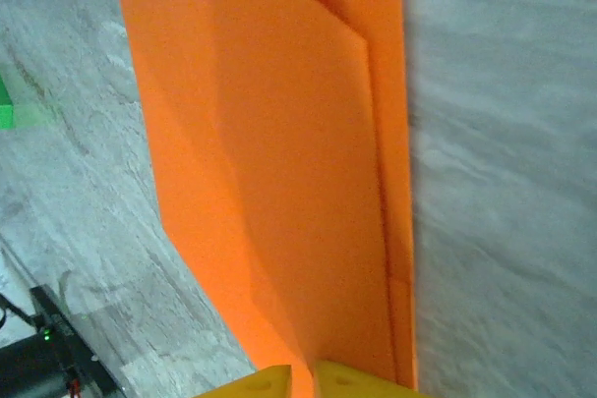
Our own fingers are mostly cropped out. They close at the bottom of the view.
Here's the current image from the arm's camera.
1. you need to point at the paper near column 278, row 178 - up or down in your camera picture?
up
